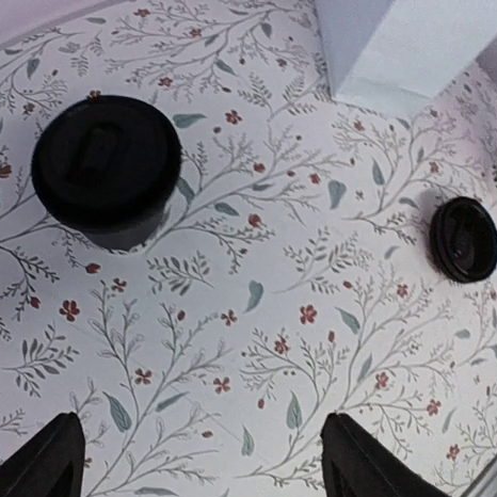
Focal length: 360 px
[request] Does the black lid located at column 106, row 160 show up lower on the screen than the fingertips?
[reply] no
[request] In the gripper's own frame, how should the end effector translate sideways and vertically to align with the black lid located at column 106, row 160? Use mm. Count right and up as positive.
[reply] [-53, 50]
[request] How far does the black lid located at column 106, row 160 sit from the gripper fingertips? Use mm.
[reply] 149
